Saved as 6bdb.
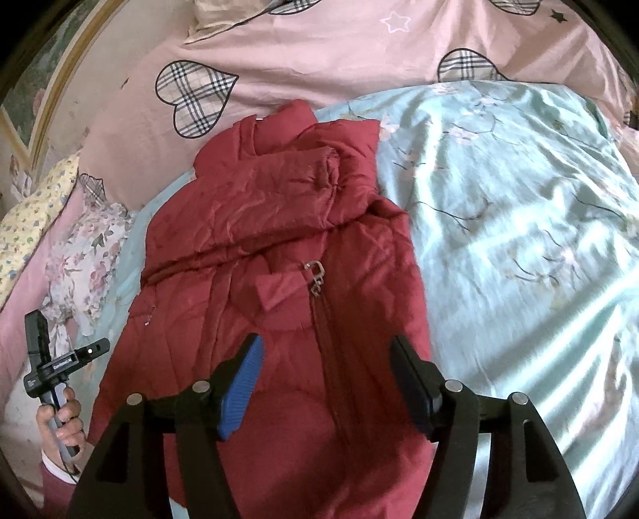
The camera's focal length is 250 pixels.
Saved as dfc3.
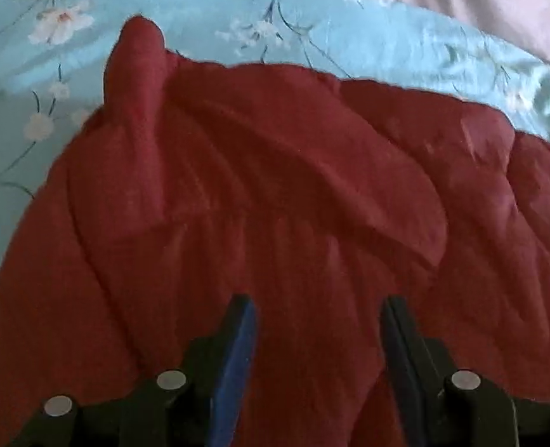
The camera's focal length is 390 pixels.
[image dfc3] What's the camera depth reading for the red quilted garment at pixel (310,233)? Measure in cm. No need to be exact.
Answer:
17 cm
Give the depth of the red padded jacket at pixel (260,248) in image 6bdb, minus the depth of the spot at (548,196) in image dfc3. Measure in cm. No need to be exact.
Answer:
7 cm
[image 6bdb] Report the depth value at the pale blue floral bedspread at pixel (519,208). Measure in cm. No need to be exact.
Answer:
20 cm
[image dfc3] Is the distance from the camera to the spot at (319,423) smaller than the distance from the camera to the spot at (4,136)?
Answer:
yes
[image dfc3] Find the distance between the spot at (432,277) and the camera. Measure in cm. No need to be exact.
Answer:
17 cm
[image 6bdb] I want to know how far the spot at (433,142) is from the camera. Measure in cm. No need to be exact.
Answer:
30 cm
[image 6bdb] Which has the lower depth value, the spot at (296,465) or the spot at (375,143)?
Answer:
the spot at (296,465)
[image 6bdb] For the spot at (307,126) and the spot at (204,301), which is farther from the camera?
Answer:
the spot at (307,126)
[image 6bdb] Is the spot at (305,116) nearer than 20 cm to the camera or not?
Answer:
no
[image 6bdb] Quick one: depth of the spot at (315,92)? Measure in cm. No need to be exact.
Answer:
40 cm
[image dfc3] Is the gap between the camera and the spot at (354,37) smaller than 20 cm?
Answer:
no
